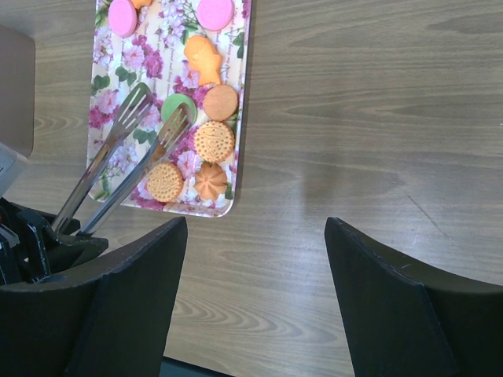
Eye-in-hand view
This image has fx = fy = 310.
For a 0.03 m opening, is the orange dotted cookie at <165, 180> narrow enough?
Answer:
no
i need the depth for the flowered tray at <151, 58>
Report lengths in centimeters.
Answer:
approx. 38.2 cm
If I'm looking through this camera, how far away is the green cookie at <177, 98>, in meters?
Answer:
approx. 0.368 m
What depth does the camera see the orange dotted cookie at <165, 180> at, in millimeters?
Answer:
approx. 369 mm
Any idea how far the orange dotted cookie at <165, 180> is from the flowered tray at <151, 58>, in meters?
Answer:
approx. 0.155 m
